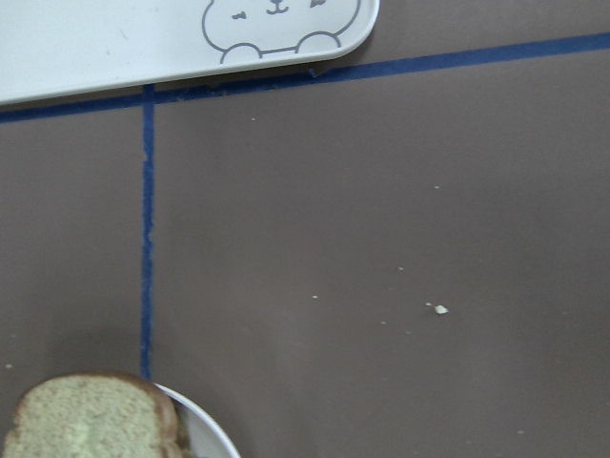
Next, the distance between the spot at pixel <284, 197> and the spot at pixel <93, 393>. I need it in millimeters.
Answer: 176
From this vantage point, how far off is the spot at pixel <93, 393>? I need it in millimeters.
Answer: 276
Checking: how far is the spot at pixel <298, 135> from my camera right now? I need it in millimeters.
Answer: 310
